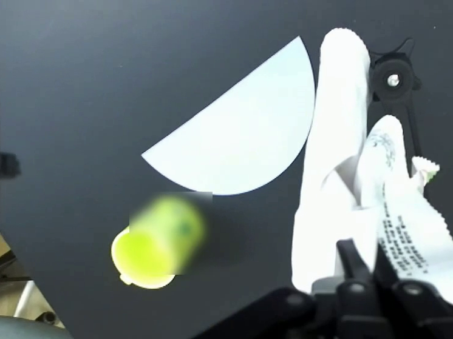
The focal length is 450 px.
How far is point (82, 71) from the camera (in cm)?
56.1
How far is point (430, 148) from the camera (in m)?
0.515
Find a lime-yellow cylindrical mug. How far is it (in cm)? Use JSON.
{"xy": [155, 246], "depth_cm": 56.7}
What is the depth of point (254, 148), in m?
0.559
